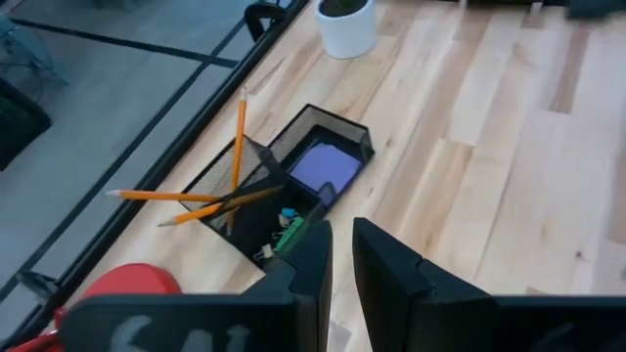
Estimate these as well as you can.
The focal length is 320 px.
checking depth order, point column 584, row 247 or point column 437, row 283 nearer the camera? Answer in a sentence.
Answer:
Between point column 584, row 247 and point column 437, row 283, the lens is nearest to point column 437, row 283.
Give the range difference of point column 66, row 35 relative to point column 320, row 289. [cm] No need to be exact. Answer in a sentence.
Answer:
Along the optical axis, point column 66, row 35 is offset behind point column 320, row 289 by 293 cm.
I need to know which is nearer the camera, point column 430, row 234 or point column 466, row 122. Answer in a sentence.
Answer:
Of point column 430, row 234 and point column 466, row 122, nearest the camera position is point column 430, row 234.
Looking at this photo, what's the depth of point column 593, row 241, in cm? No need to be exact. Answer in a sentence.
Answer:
The range from the camera to point column 593, row 241 is 31 cm.
